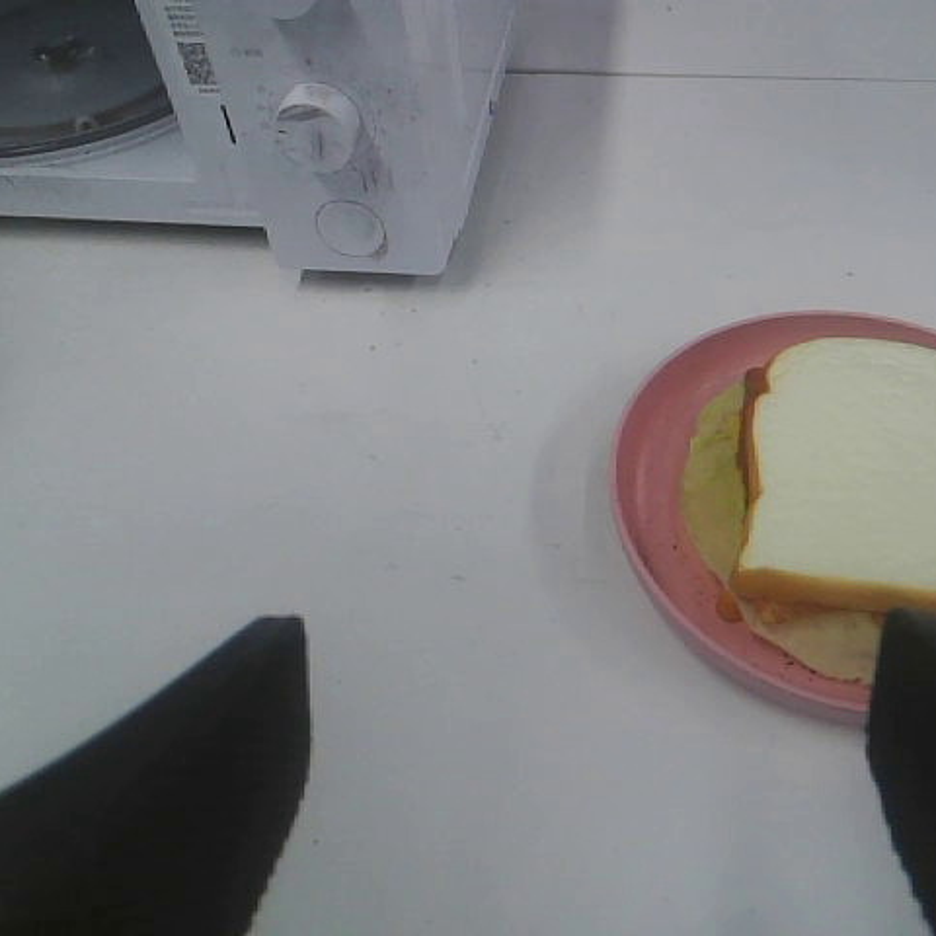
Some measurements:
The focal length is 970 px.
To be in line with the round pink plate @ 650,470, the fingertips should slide 3.4 centimeters to the right.
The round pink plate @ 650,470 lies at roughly 44.7 centimeters from the camera.
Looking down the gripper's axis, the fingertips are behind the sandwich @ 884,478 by 25.9 centimeters.
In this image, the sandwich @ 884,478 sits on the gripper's right.
